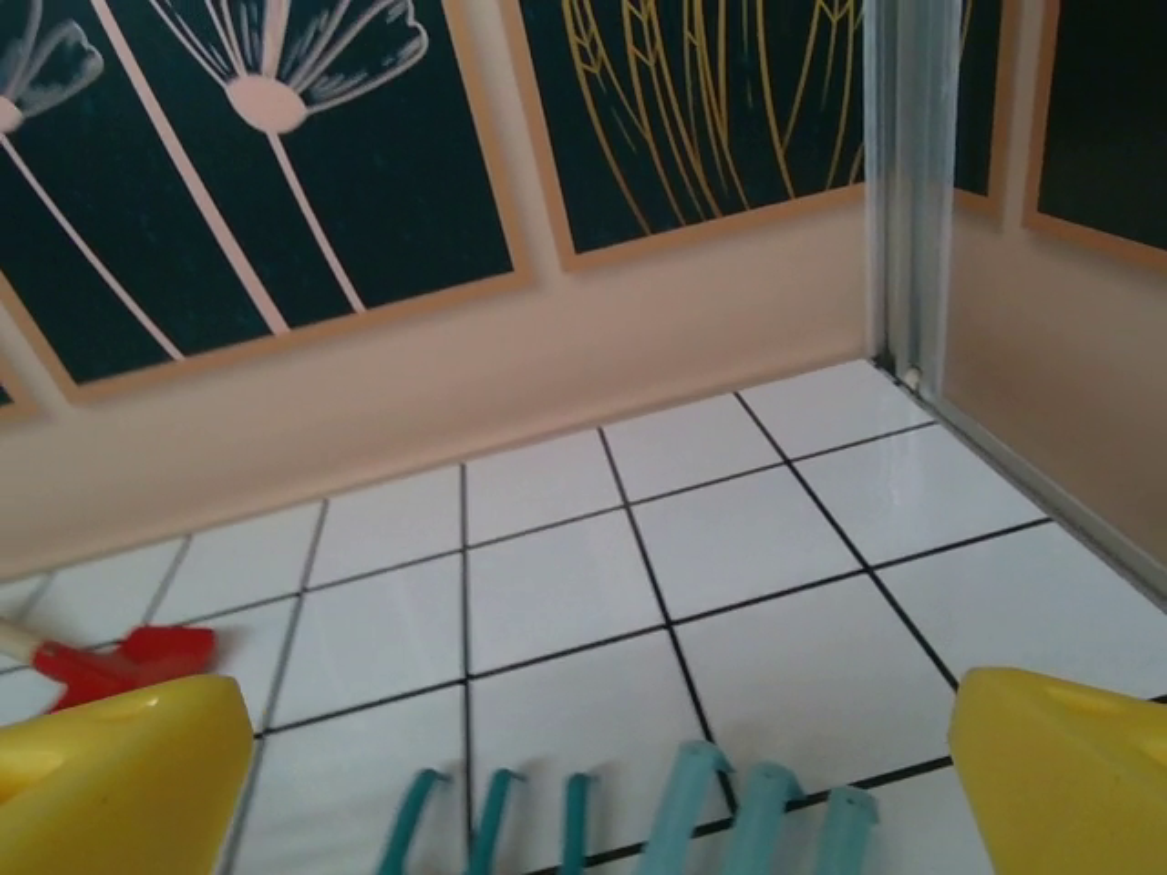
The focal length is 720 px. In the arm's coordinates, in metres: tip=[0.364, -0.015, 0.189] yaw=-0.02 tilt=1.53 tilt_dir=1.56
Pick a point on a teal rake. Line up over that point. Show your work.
Teal rake: pixel (682, 802)
Where the gripper would land: below the picture
Offset right in the picture ≈ -0.002 m
Offset up in the picture ≈ 0.086 m
Picture right, in the arm's axes = (cos(yaw), sin(yaw)) = (cos(-0.02), sin(-0.02)) = (1.000, -0.020)
Picture up, in the arm's axes = (-sin(yaw), cos(yaw)) = (0.020, 1.000)
Move = offset right · picture right + offset up · picture up = -0.002 · (1.000, -0.020) + 0.086 · (0.020, 1.000) = (0.000, 0.086) m
Goal = tip + move = (0.364, -0.015) + (0.000, 0.086) = (0.364, 0.071) m
Length of the move = √(0.000² + 0.086²) = 0.086 m
Lined up to begin with (within 0.02 m)? 0.086 ≥ 0.02, so no
